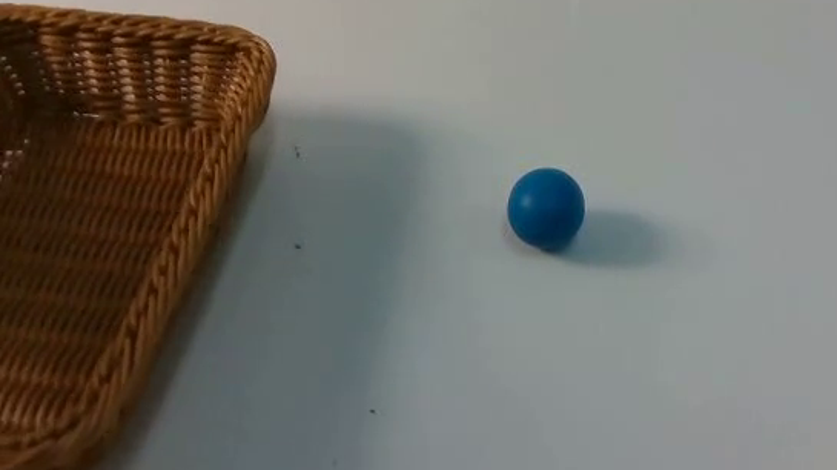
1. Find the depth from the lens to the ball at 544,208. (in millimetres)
Its depth is about 476 millimetres.
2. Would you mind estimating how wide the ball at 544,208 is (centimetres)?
About 4.1 centimetres.
